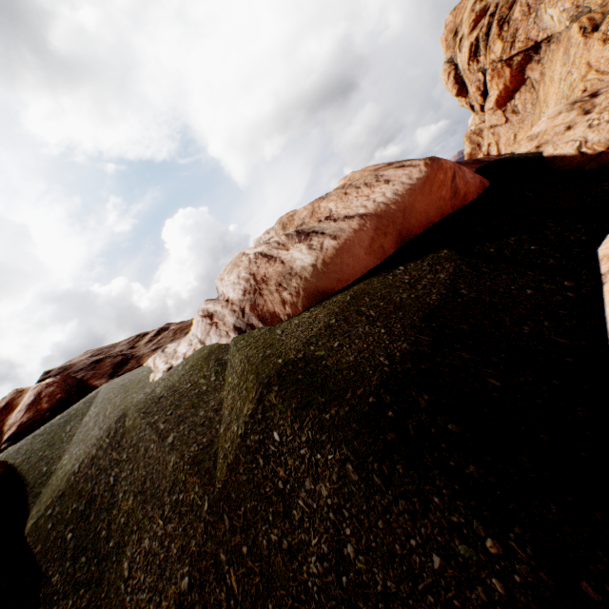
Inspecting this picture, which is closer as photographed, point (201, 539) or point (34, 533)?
point (201, 539)

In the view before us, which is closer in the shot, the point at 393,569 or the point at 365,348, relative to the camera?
the point at 393,569

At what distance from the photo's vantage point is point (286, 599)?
7.63 ft

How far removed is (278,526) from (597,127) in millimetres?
8384

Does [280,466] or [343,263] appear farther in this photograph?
[343,263]

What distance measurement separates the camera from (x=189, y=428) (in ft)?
12.6

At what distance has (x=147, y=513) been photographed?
3.34m

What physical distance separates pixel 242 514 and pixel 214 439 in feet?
3.23

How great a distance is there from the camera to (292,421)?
3.14 meters

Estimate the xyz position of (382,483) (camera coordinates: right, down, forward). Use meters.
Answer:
(0.63, 1.46, 2.48)

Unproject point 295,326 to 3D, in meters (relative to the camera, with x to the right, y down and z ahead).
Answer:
(-0.13, 0.33, 4.48)

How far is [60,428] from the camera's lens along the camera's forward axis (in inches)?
221

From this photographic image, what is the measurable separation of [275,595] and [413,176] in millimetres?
6061

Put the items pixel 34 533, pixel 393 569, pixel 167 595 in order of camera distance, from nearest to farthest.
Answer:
pixel 393 569
pixel 167 595
pixel 34 533

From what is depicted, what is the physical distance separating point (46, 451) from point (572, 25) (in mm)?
41680

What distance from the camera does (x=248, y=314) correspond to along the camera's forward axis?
525cm

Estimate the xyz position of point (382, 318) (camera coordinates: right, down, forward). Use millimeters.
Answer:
(987, 176, 3875)

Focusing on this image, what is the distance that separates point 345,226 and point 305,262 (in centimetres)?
101

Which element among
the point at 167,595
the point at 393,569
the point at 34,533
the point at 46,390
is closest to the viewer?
the point at 393,569

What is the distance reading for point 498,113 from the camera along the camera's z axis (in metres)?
32.8

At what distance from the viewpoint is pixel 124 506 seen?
356 centimetres

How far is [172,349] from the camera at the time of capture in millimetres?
6309

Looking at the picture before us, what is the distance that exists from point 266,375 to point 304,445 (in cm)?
106
